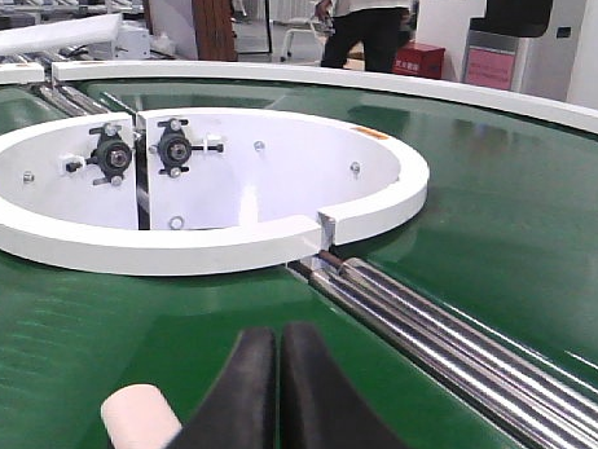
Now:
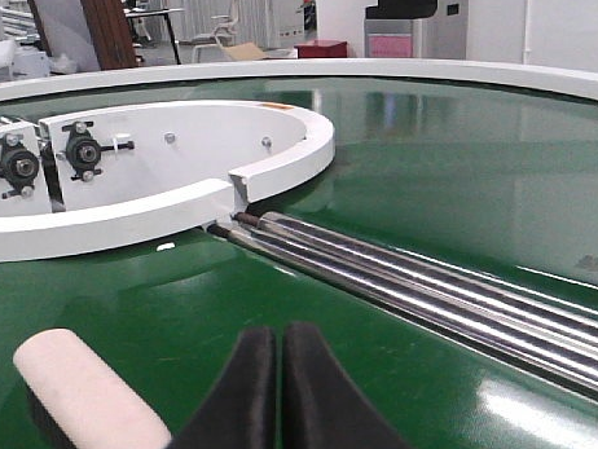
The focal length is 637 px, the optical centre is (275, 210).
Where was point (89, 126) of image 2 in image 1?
[184, 124]
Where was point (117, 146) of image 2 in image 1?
[206, 148]
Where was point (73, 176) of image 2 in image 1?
[161, 170]
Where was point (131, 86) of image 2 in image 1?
[226, 79]
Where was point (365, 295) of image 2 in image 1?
[447, 380]
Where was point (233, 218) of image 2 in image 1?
[316, 255]
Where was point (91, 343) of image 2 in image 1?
[168, 383]
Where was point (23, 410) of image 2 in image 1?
out of view
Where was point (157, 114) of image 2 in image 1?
[250, 121]
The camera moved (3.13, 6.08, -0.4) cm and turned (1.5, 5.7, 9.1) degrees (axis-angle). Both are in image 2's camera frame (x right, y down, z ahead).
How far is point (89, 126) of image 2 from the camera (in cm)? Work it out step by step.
In image 1: (184, 124)
Lens distortion: small
With the camera's turn undone = (184, 124) rotated by (-1.5, -5.7, -9.1) degrees = (107, 160)
Parallax in y = 160 - 126 = 34 px
Pixels from centre = 160 - 210 = -50 px
Depth = (focal length · move down - pixels from centre · move ahead) / parallax = (637 · 6.08 - (-50) · (-0.4)) / 34 = (3872.96 - 20) / 34 = 3852.96 / 34 = 113.3 cm
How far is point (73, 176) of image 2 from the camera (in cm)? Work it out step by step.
In image 1: (161, 170)
Lens distortion: small
With the camera's turn undone = (161, 170) rotated by (-1.5, -5.7, -9.1) degrees = (91, 210)
Parallax in y = 210 - 176 = 34 px
Pixels from centre = 210 - 210 = 0 px
Depth = (focal length · move down - pixels from centre · move ahead) / parallax = (637 · 6.08 - 0 · (-0.4)) / 34 = (3872.96 - 0) / 34 = 3872.96 / 34 = 113.9 cm
